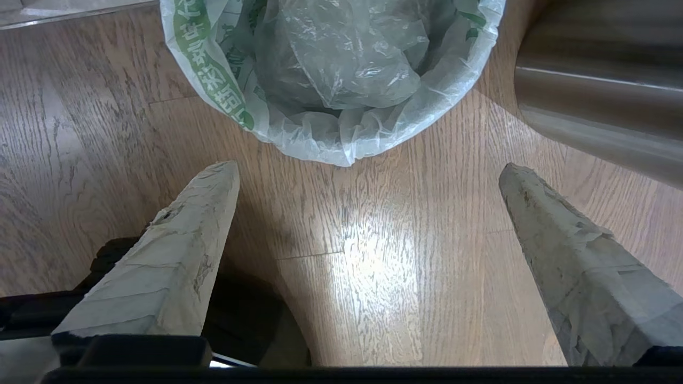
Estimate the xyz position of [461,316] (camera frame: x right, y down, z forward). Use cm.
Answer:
(24.0, 25.0, 69.1)

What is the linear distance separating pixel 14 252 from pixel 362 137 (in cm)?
75.2

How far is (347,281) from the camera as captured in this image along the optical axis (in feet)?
2.170

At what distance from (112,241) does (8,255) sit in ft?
0.846

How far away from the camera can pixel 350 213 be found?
604mm

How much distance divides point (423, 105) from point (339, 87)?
60mm

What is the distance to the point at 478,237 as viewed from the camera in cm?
62.2

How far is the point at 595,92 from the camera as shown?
1.290 feet

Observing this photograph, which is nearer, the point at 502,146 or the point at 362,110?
the point at 362,110

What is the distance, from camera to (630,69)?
34.7 cm

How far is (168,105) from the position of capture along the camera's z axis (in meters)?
0.529

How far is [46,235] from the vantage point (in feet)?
2.023

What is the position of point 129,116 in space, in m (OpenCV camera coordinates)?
(-0.337, -0.120, 0.534)

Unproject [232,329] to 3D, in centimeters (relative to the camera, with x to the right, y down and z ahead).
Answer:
(-16.8, 20.7, 51.4)

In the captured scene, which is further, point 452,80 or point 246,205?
point 246,205

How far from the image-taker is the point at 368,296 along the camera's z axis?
2.214 ft

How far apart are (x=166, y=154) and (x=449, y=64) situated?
490 millimetres

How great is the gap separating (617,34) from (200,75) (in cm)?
41.9

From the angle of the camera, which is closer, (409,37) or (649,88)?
(409,37)

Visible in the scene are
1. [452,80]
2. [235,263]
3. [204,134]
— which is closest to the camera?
[452,80]

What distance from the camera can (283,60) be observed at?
24.0cm

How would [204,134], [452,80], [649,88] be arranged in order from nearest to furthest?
[452,80]
[649,88]
[204,134]

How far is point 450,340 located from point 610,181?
42.8 centimetres
